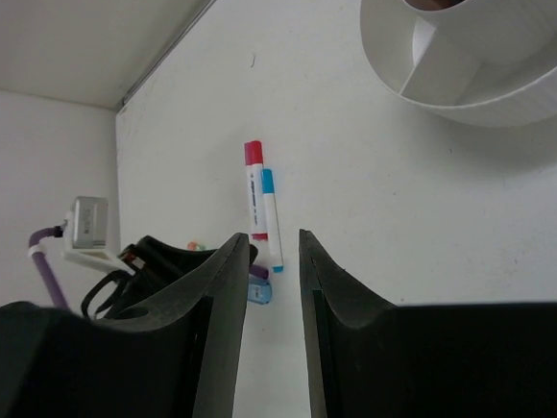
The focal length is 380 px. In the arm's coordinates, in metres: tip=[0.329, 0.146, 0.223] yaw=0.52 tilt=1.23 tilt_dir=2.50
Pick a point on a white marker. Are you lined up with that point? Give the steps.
White marker: at (276, 249)
Going straight down, the gripper lands at: (482, 245)
Gap right in the picture ≈ -0.227 m
Gap up in the picture ≈ 0.002 m
Picture right, in the arm's axes = (cos(yaw), sin(yaw)) = (cos(0.52), sin(0.52)) = (0.868, 0.497)
Picture up, in the arm's axes = (-sin(yaw), cos(yaw)) = (-0.497, 0.868)
Move = gap right × picture right + gap up × picture up = -0.227 × (0.868, 0.497) + 0.002 × (-0.497, 0.868) = (-0.198, -0.111) m
Goal = tip + move = (0.329, 0.146) + (-0.198, -0.111) = (0.131, 0.035) m
Length of the move = √((-0.198)² + (-0.111)²) = 0.227 m
Lined up (within 0.02 m)? 0.227 ≥ 0.02, so no
